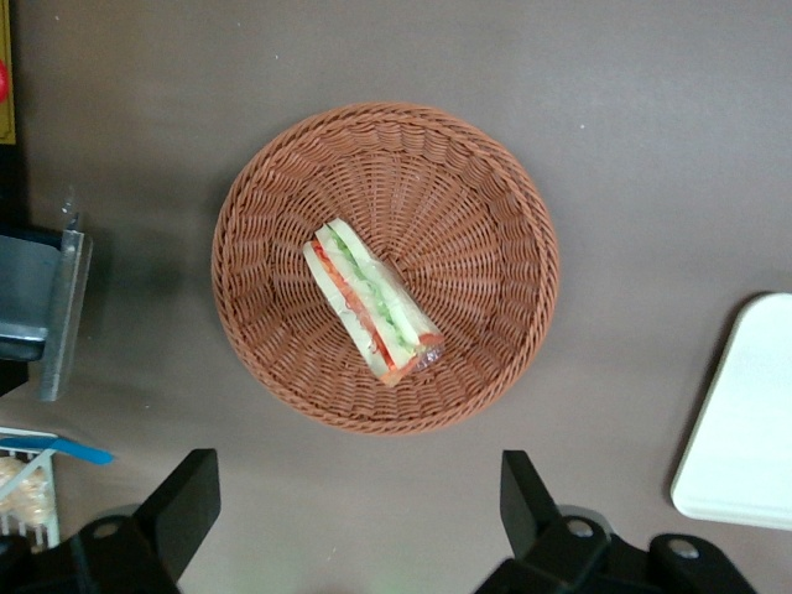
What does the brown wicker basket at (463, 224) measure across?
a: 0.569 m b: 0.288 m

b

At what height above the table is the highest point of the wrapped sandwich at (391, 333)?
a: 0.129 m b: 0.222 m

a

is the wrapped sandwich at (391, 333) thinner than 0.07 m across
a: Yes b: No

a

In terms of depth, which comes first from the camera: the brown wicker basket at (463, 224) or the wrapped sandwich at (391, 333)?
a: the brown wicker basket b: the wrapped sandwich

b

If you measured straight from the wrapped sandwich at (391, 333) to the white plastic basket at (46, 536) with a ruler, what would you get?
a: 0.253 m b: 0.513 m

b

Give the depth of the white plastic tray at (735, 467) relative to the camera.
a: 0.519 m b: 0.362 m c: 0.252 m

a

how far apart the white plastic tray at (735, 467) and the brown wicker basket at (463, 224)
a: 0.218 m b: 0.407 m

b

